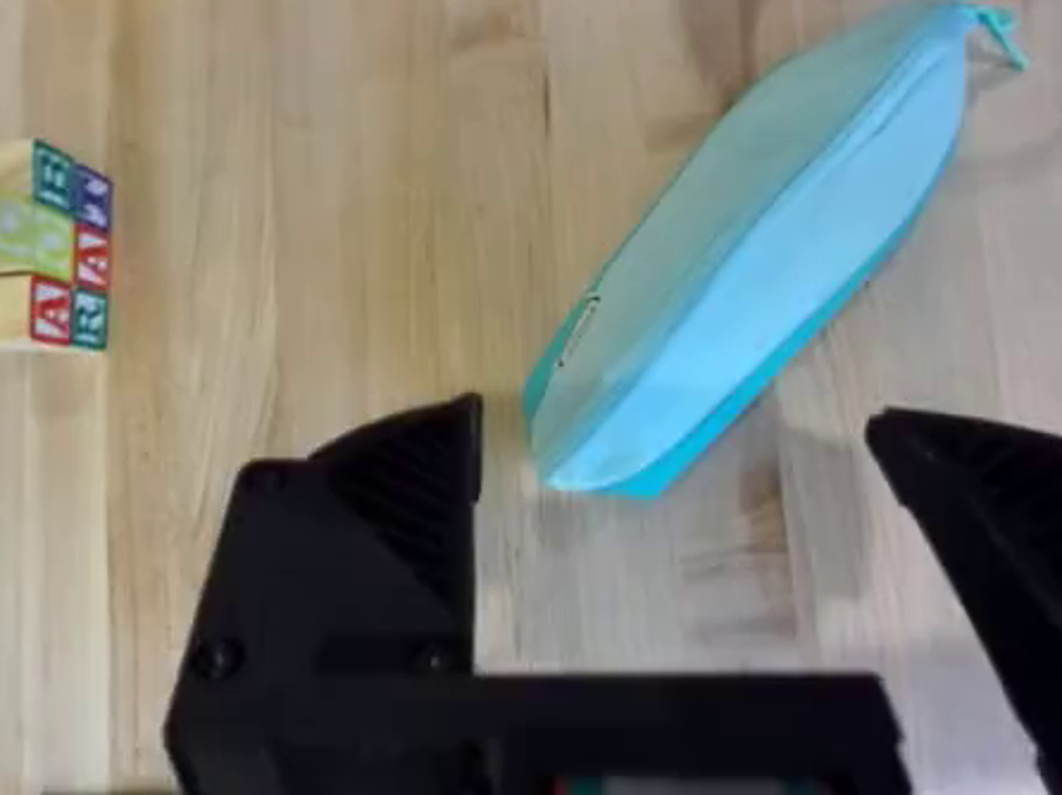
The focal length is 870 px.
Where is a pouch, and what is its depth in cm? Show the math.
Pixel: (756, 241)
Edge pixels: (548, 486), (965, 0)
Size in the image = sqrt((965 - 548)^2 + (486 - 0)^2) = 640 px
Real size ≈ 23.2 cm
Distance = focal length * real size / size in the image = 870 * 23.2 / 640 = 31.5 cm
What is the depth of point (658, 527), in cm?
38.1
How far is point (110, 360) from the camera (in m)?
0.438
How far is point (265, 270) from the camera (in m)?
0.428
